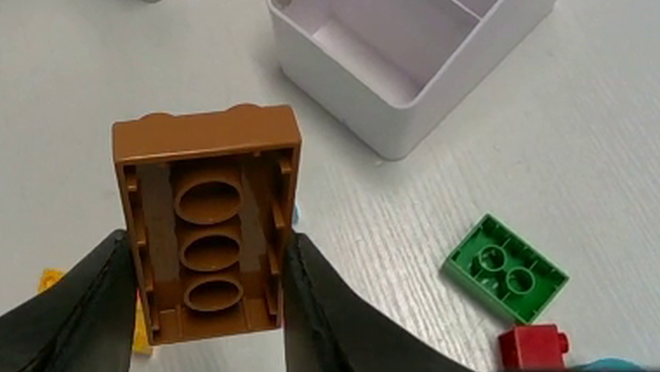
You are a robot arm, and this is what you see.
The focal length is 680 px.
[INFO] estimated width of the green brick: 4.7 centimeters
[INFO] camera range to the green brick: 32.5 centimeters
